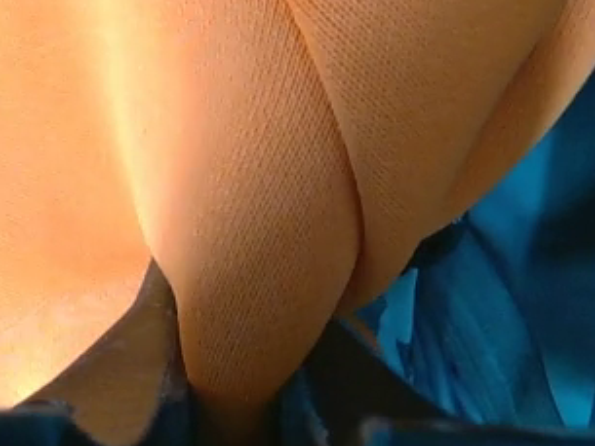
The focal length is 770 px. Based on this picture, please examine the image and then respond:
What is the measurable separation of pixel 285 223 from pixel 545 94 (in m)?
0.047

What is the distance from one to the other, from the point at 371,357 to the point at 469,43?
41mm

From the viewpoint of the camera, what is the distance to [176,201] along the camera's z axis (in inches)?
3.81

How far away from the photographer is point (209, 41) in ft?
0.296

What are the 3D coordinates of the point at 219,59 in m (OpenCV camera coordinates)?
(-0.009, -0.020, 0.090)

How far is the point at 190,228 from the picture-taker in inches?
3.80

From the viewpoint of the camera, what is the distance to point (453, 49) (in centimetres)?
9.5

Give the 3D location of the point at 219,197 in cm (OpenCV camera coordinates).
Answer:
(-1.0, -0.3, 9.4)

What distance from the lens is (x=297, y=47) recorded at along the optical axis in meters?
0.090

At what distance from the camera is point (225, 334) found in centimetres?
9.9

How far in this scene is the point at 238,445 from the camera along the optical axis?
0.095 meters

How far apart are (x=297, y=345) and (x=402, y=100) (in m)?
0.033

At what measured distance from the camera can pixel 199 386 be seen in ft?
0.276

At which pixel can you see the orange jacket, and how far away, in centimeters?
[244, 74], 9.0 centimeters
